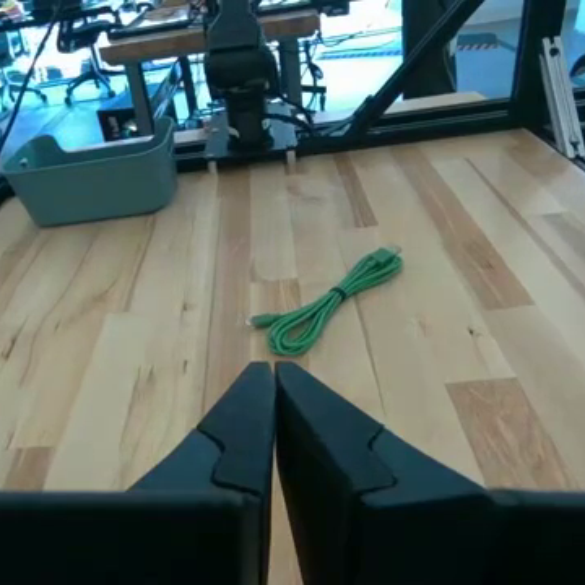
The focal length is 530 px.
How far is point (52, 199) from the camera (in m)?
0.653
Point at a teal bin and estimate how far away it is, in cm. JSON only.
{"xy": [112, 181], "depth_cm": 63.7}
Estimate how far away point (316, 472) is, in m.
0.074
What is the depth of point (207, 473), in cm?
6.2
